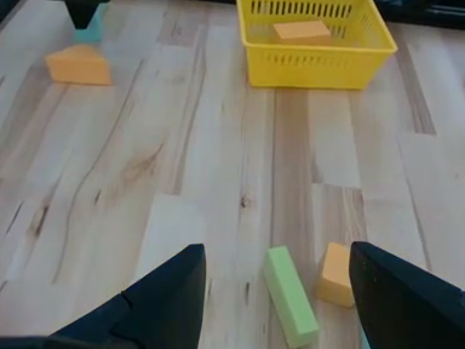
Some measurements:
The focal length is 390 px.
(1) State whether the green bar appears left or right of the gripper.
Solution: right
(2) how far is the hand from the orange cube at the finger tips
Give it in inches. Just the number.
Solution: 6.3
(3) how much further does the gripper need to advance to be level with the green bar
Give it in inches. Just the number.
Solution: 4.5
